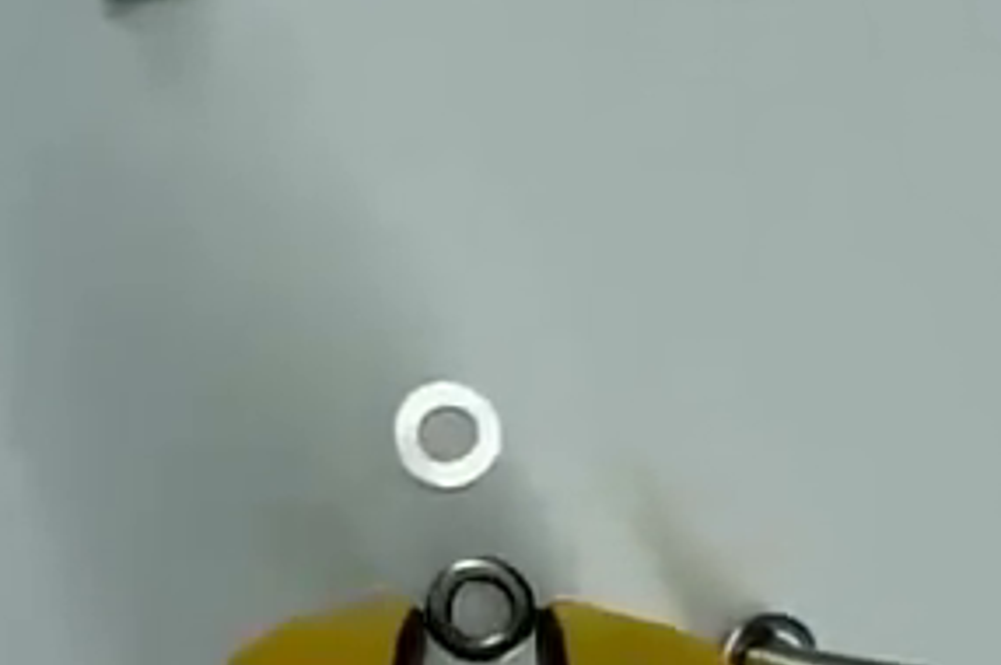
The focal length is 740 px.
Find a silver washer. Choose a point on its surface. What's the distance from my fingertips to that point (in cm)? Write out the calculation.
Where the fingertips would meet: pixel (509, 586), depth ≈ 12.8 cm
Silver washer: pixel (432, 400), depth ≈ 13.7 cm
Ahead = object depth - fingertip depth = 13.7 - 12.8 = 0.9 cm
Right of the fingertips ≈ -1.4 cm
Down from the fingertips ≈ -3.4 cm
Distance = √(ahead² + right² + down²) = √(0.9² + (-1.4)² + (-3.4)²) = 3.8 cm
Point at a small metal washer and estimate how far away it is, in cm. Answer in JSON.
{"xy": [477, 645], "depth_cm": 11.9}
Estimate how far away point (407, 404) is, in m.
0.137
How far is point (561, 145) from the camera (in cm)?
15.7
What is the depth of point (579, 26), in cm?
17.0
